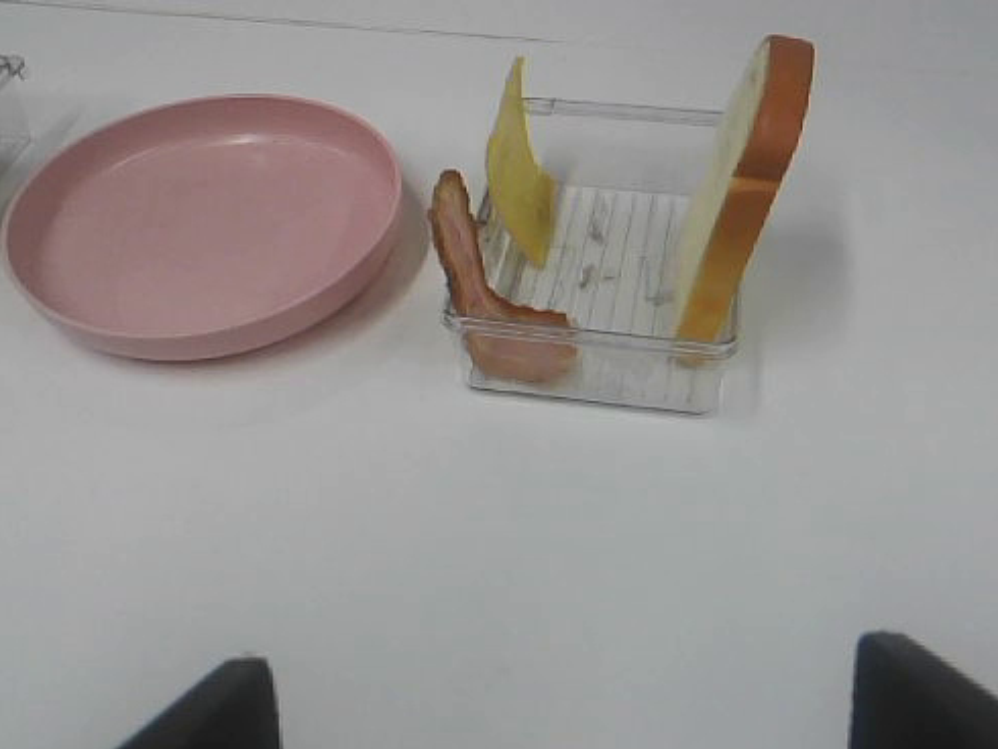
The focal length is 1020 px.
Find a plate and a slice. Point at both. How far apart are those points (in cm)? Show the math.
Plate: pixel (204, 228), depth ≈ 56.1 cm
Slice: pixel (760, 131), depth ≈ 41.1 cm
Gap in the image plane ≈ 27.4 cm
Depth gap = 56.1 - 41.1 = 15.0 cm
Straight-line distance = √(gap in the image plane² + depth gap²) = √(27.4² + 15.0²) = 31.2 cm
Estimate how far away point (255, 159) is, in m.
0.602
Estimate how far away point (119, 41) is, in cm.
70.1
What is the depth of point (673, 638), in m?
0.401
